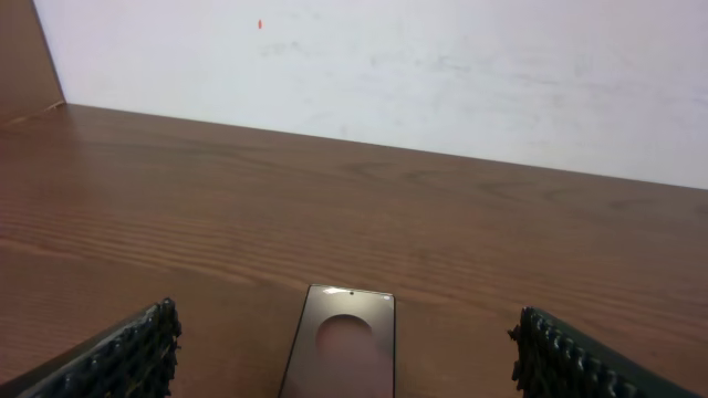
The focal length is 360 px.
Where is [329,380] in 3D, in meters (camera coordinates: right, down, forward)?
(-0.020, 0.128, 0.253)

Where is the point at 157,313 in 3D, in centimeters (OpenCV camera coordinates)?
(-4.8, 2.7, 8.6)

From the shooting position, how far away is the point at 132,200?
40.4 centimetres

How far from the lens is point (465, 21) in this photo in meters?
0.514

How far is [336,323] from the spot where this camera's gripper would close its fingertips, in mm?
212

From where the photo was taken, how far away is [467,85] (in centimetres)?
56.2

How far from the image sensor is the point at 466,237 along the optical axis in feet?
1.355

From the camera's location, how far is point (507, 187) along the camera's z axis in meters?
0.531

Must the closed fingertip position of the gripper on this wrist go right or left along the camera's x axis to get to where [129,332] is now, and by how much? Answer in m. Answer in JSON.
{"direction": "left", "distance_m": 0.048}

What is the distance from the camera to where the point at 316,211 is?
42.5 cm

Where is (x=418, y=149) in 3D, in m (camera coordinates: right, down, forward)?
(0.105, -0.085, 0.614)

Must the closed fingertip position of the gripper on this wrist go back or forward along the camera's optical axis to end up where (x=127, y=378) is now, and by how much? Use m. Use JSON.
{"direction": "back", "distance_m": 0.022}

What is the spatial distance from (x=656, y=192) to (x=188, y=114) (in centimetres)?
78.4

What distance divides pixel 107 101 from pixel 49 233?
1.158 feet

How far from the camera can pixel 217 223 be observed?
0.387m

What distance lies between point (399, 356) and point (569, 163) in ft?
1.707

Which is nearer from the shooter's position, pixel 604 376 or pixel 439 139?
pixel 604 376

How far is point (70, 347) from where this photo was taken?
0.828 ft

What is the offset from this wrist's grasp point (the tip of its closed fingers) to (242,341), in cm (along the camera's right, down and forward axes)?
(-8.6, 7.4, 17.7)

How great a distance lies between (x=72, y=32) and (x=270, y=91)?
31.6 centimetres

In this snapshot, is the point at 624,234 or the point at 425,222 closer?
the point at 425,222

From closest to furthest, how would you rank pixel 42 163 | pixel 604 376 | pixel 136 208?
pixel 604 376
pixel 136 208
pixel 42 163

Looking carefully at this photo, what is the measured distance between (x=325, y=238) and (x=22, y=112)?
0.527 m

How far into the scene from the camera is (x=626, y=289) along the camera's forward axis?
36.7 centimetres

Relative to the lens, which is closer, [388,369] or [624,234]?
[388,369]

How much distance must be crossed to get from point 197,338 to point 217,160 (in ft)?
0.960

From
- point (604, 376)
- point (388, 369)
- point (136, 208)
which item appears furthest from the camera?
point (136, 208)
